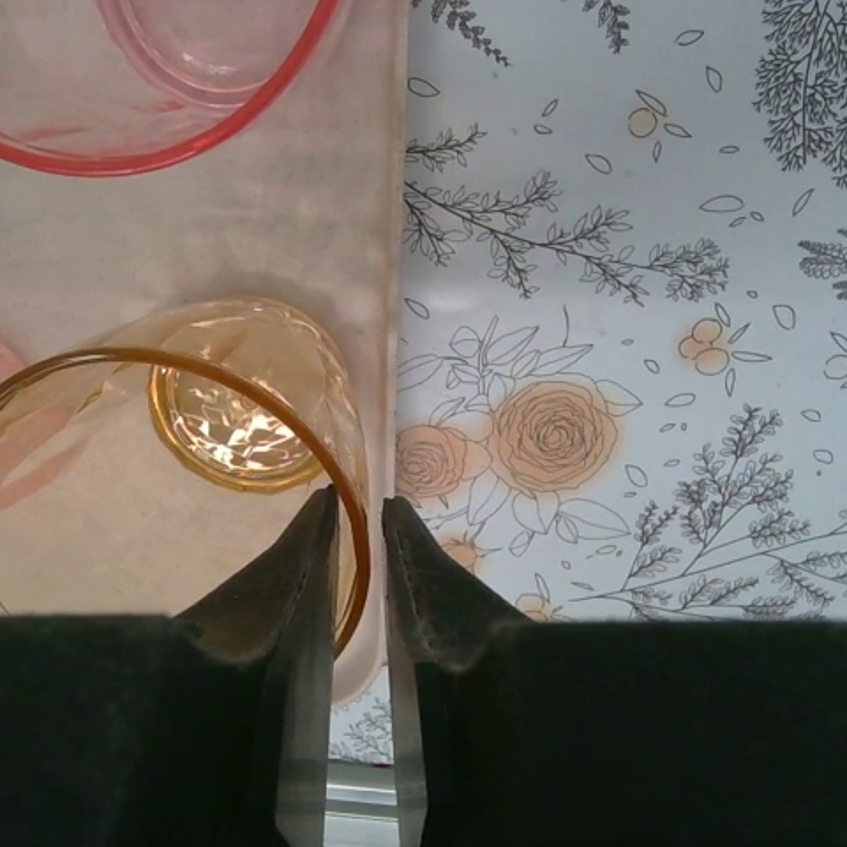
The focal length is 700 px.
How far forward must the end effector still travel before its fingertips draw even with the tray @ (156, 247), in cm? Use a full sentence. For the fingertips to be even with the tray @ (156, 247), the arm must advance 8.5 cm.
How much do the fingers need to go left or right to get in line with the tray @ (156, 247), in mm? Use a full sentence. The lateral move that lines the hand up with the tray @ (156, 247) is 60 mm to the left.
